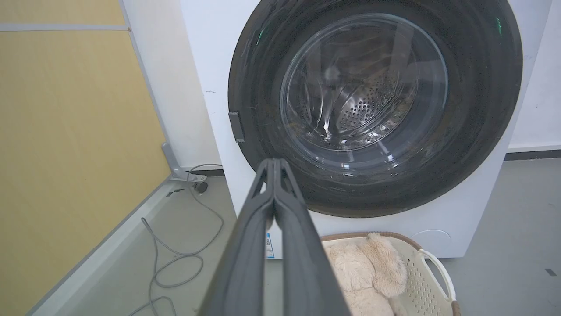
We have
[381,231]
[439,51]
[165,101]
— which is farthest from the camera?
[165,101]

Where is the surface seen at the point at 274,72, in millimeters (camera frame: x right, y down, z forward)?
(-7, -146, 393)

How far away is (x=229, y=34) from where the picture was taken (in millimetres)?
376

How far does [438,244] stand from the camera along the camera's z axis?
0.545m

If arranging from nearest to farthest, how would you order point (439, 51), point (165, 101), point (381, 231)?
point (439, 51) → point (381, 231) → point (165, 101)

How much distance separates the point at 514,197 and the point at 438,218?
544 millimetres

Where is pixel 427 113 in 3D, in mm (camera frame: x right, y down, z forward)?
(293, -75, 414)

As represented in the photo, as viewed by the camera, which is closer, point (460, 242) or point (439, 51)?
point (439, 51)

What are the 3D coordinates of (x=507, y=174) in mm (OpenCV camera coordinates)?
(968, 93, 858)

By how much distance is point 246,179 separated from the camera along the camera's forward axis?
1.684ft

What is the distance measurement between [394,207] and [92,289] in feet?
3.103

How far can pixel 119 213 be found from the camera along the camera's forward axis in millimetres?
829

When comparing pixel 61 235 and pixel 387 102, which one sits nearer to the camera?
pixel 387 102

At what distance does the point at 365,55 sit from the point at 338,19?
0.290ft

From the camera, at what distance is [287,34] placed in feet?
1.152

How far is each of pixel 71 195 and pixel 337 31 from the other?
885mm

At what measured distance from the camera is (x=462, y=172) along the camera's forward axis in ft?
1.303

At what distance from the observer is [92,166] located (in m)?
0.730

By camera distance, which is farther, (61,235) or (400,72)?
(61,235)

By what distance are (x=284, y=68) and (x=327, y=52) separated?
3.34 inches

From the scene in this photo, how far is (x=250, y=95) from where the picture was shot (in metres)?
0.399

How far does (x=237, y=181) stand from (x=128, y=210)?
0.643 meters

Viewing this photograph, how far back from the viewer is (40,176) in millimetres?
583
